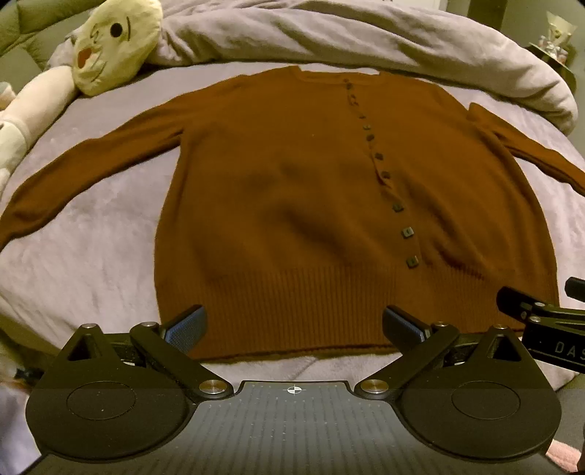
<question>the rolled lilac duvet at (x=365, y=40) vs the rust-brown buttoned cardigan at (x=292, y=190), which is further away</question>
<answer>The rolled lilac duvet</answer>
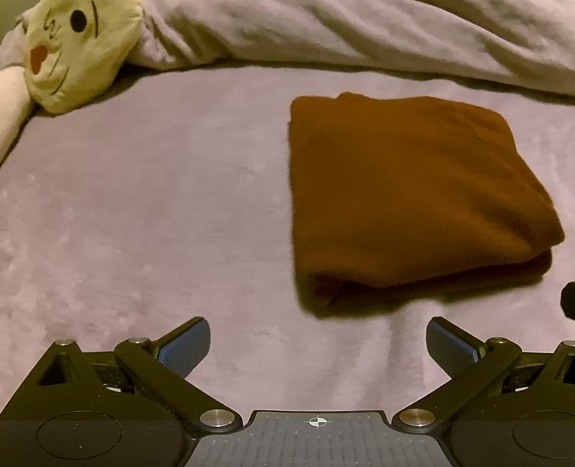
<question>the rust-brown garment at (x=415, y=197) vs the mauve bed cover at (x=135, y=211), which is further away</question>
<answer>The mauve bed cover</answer>
